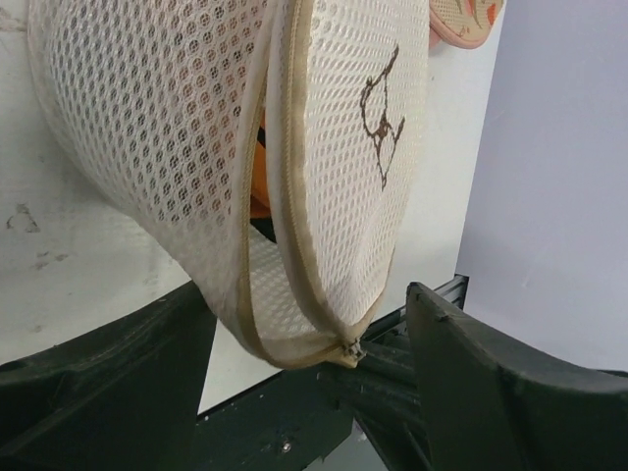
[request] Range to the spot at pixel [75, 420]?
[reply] Estimated at 0.066 m.
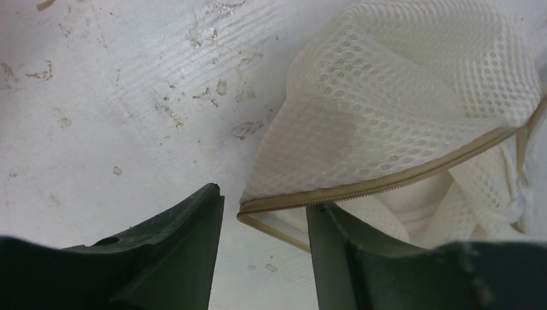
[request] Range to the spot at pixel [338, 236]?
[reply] Estimated at 0.082 m.
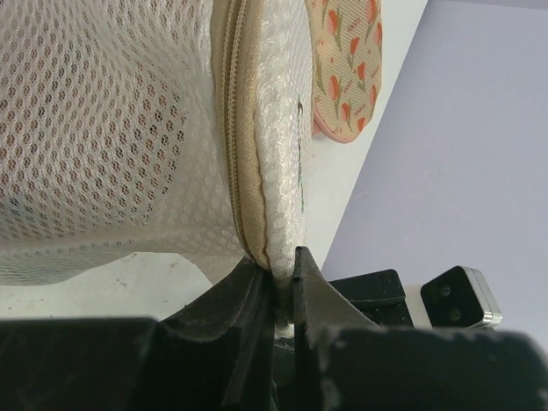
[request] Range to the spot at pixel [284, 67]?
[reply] Estimated at 0.110 m.
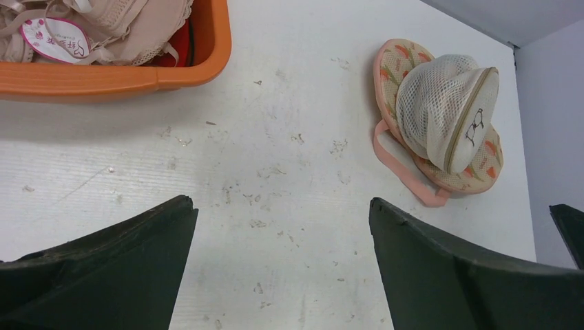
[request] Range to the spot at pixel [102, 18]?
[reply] Estimated at 0.258 m.
